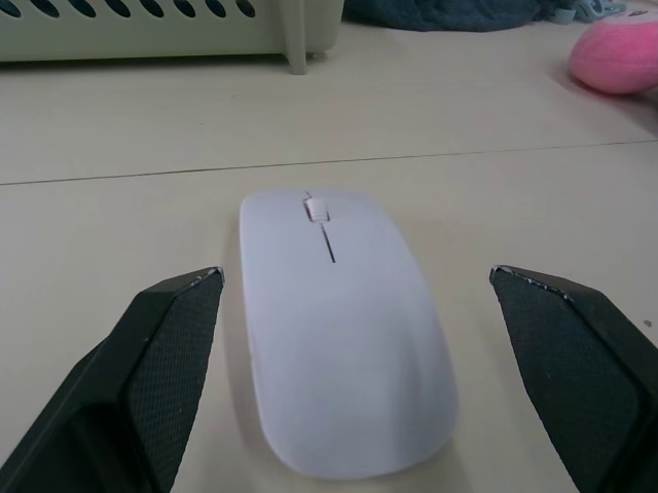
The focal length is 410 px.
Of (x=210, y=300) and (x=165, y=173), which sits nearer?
(x=210, y=300)

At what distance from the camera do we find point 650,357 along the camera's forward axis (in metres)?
0.060

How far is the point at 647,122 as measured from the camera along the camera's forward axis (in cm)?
28.1

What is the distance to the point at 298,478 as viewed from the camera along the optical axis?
0.339 feet

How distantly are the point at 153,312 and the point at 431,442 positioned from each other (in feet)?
0.275

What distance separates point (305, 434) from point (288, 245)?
0.205ft

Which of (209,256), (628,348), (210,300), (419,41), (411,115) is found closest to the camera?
(628,348)

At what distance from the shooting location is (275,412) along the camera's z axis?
0.108 metres

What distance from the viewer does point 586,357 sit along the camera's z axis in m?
0.066

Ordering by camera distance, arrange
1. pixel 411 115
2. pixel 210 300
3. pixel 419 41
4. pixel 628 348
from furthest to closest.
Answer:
pixel 419 41, pixel 411 115, pixel 210 300, pixel 628 348

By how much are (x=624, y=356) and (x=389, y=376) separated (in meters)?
0.064

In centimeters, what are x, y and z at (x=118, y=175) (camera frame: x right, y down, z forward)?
(-10.0, -3.4, 19.3)

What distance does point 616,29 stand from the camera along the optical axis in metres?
0.286

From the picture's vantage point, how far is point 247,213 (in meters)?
0.152

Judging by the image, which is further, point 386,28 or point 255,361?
point 386,28

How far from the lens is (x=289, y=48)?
278 mm

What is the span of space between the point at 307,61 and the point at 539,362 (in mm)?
289

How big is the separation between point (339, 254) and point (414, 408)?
2.18 inches

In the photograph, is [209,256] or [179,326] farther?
[209,256]

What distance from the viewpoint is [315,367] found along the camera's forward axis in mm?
114

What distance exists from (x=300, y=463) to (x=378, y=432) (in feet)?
0.073

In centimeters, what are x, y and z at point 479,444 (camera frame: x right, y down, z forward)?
(4.2, 5.5, 11.1)

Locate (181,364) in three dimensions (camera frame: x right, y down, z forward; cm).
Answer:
(-2.7, 2.2, 7.5)
